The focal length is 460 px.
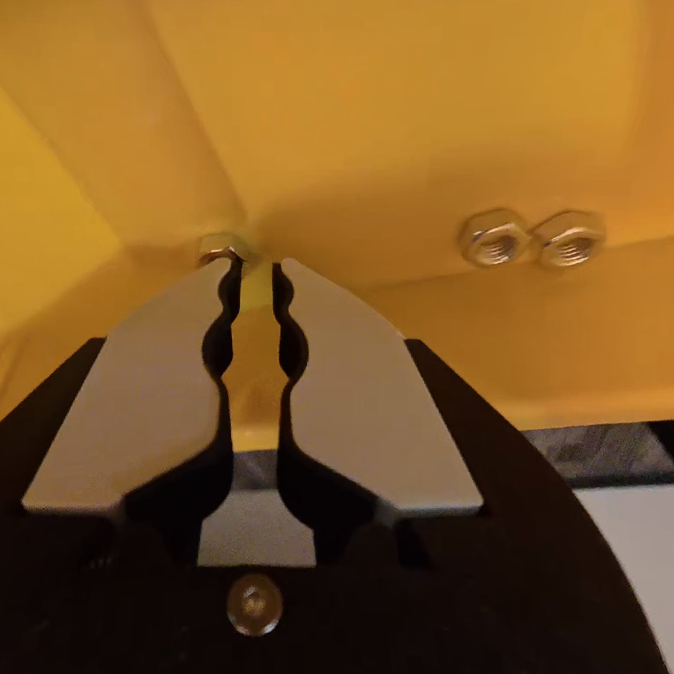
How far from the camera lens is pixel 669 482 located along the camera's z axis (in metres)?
2.437

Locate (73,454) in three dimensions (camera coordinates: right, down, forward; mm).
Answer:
(-42, 18, 67)

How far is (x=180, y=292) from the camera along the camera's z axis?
0.338 feet

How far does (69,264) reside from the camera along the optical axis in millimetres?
117

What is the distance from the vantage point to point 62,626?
47mm

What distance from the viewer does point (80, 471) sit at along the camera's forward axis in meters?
0.065

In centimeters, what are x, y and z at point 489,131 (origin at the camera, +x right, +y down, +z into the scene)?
(3.6, -5.2, 11.7)

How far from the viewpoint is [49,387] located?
0.250ft

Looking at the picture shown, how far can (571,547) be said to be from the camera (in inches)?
2.66

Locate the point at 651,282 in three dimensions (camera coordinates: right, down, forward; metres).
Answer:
(0.085, -0.017, 0.144)

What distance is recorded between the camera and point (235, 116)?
4.24 inches

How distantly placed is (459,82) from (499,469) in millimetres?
84

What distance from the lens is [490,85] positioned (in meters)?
0.108
